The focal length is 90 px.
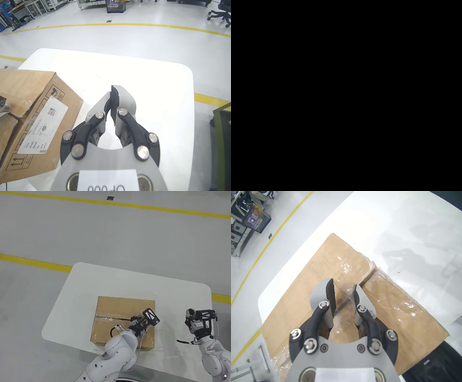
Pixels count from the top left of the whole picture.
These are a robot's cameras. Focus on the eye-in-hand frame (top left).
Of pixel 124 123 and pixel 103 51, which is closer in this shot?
pixel 124 123

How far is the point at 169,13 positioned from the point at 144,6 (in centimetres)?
78.5

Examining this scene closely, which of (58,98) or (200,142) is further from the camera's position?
(200,142)

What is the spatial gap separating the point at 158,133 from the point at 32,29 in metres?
4.48

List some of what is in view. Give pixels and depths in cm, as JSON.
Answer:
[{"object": "white label", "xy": [43, 126], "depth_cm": 19.1}]

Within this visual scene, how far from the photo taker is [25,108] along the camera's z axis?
165 mm

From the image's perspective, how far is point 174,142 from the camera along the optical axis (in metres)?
0.23

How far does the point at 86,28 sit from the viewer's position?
199.7cm

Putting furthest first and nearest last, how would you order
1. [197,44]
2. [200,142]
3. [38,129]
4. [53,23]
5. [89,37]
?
[53,23], [89,37], [197,44], [200,142], [38,129]

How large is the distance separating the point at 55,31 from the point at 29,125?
9.842 ft

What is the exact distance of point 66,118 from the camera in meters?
0.26

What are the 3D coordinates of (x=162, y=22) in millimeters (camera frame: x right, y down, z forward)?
(1039, -1447, 1674)

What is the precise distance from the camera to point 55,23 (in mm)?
2586

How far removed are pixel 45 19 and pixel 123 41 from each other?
3.76 metres

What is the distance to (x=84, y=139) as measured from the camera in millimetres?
64

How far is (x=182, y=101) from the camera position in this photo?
278 mm

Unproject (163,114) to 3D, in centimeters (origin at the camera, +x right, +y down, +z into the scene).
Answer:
(16.3, 7.1, 27.2)

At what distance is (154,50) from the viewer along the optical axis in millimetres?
1269
